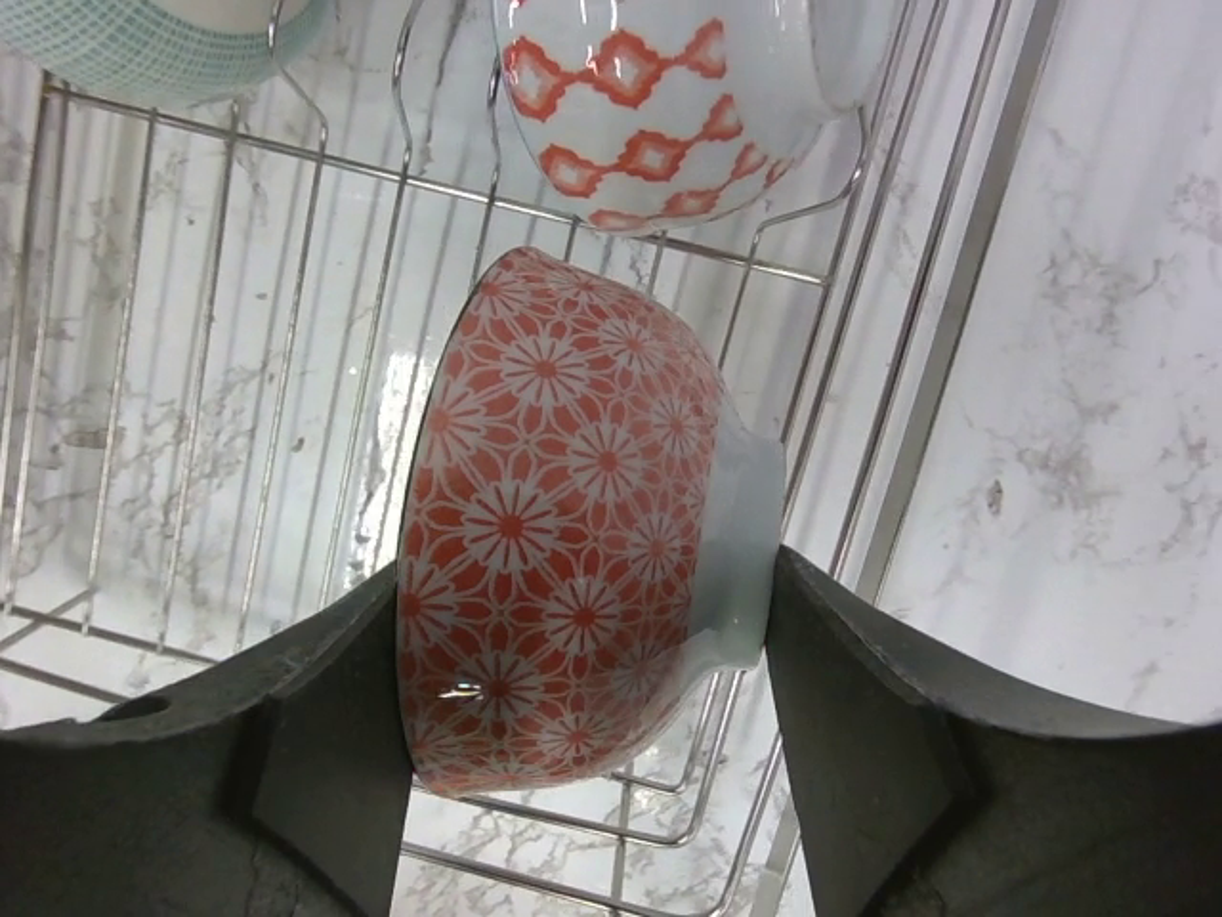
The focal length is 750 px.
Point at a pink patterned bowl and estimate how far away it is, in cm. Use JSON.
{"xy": [592, 514], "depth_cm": 11.2}
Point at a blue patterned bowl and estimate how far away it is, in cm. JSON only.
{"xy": [167, 52], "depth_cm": 19.1}
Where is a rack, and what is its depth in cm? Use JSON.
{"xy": [884, 123], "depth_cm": 26.3}
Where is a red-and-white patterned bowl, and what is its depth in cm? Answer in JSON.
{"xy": [663, 113], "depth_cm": 16.4}
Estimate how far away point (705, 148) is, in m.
0.172
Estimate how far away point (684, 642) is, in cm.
12.2
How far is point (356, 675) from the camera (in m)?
0.098
